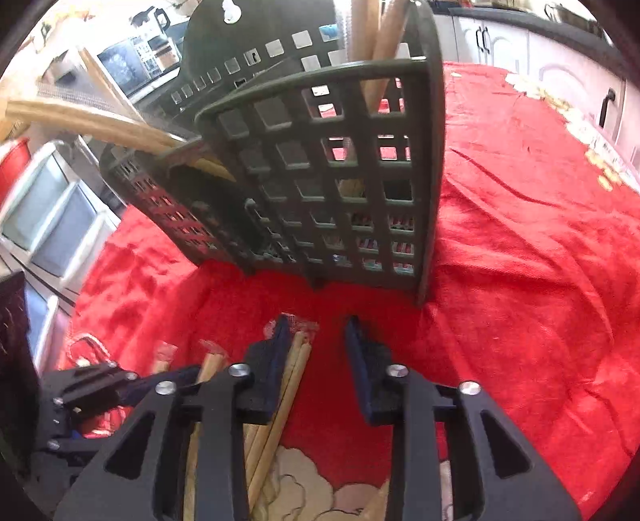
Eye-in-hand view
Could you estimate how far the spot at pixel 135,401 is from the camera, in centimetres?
9.5 centimetres
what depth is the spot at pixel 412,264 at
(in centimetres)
9.5 centimetres
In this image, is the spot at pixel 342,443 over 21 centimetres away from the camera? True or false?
False
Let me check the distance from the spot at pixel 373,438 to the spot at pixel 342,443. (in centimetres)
1.4 centimetres
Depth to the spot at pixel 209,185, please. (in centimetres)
10.6 centimetres
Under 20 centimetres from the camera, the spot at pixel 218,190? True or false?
True
